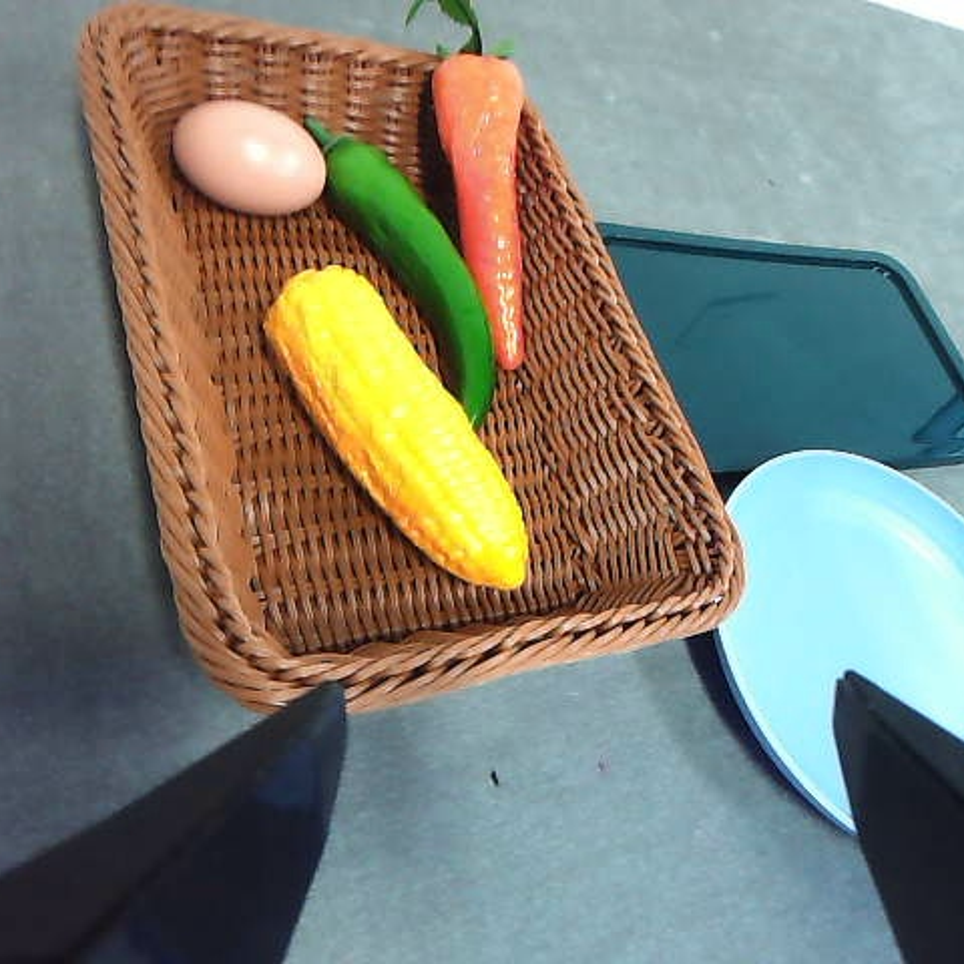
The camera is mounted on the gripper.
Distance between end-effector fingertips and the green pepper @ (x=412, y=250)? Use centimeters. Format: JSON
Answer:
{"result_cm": 31.1}
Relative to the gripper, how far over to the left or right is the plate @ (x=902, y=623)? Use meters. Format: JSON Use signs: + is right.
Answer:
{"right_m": 0.155}
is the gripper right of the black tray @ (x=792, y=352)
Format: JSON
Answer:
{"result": false}
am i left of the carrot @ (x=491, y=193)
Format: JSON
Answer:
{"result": false}
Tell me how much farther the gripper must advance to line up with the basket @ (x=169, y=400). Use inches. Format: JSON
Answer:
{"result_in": 6.5}
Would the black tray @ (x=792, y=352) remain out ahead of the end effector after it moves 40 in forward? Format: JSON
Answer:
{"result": false}
